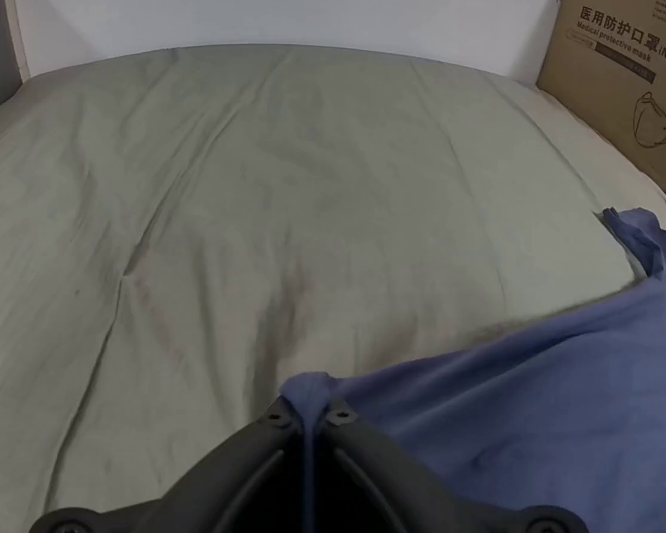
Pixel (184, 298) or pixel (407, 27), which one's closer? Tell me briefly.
That would be pixel (184, 298).
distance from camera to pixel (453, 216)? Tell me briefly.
Close to 0.290 m.
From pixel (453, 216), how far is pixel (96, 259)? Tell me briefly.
About 0.293 m.
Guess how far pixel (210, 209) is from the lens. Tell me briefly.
0.256 m from the camera.
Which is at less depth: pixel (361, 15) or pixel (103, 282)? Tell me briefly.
Pretty sure it's pixel (103, 282).
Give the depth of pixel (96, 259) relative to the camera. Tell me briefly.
Depth: 0.206 m.
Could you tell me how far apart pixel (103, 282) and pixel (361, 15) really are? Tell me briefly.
Somewhere around 0.841 m.
